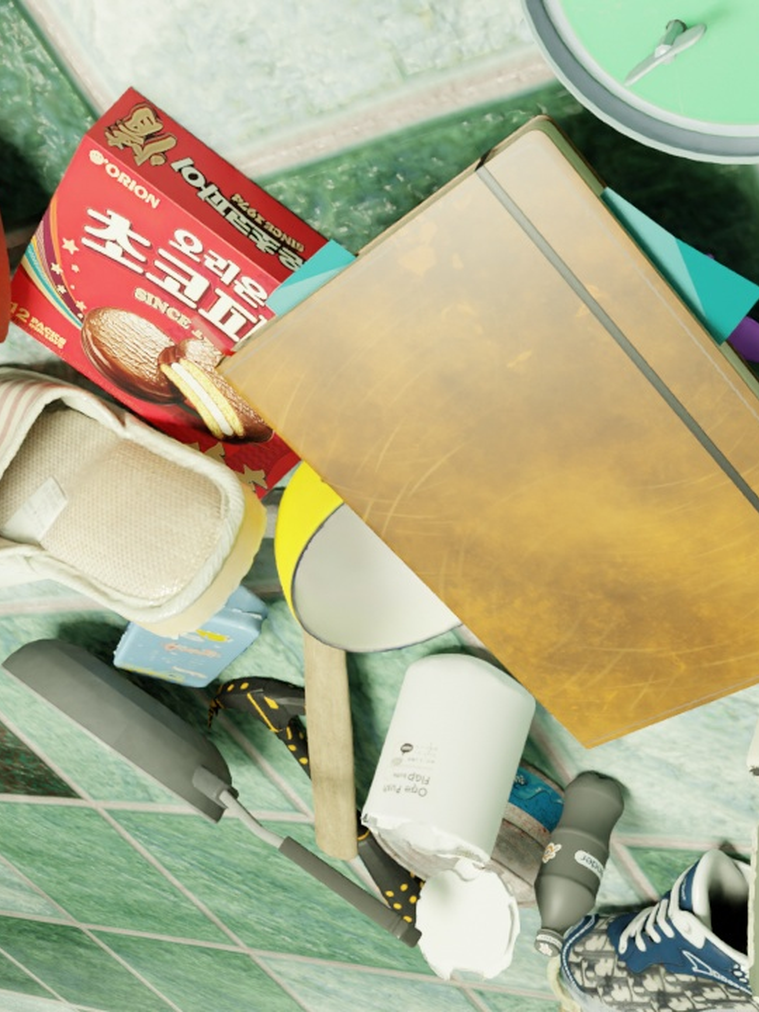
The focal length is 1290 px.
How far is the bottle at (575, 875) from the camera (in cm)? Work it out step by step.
Opposite edges: (601, 773), (546, 955)
Actual size: about 11.0 cm
Apparent size = sqrt((601 - 546)^2 + (955 - 773)^2) = 190 px
Depth = focal length * actual size / apparent size = 1290 * 11.0 / 190 = 74.7 cm
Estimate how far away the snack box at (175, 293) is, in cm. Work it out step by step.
Opposite edges: (22, 256), (298, 461)
Actual size: about 15.4 cm
Apparent size = sqrt((298 - 22)^2 + (461 - 256)^2) = 344 px
Depth = focal length * actual size / apparent size = 1290 * 15.4 / 344 = 57.8 cm
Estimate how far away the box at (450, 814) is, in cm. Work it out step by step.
Opposite edges: (460, 653), (437, 975)
Actual size: about 18.0 cm
Apparent size = sqrt((460 - 437)^2 + (975 - 653)^2) = 323 px
Depth = focal length * actual size / apparent size = 1290 * 18.0 / 323 = 71.9 cm
